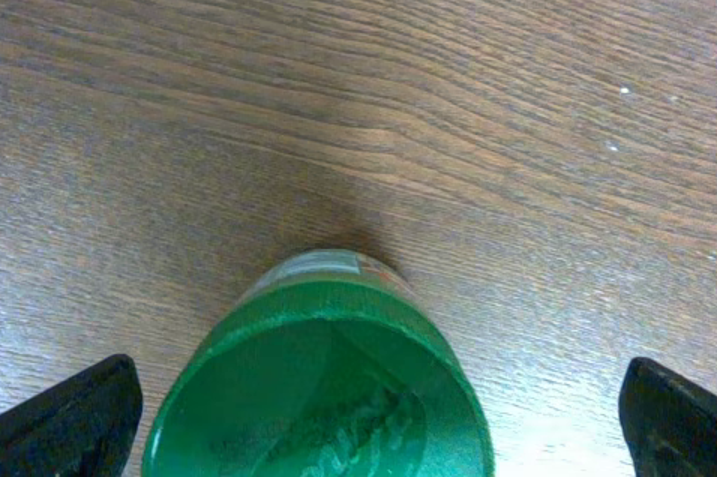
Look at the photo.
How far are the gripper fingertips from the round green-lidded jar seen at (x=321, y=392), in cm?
Around 1.1 cm, I'd say.
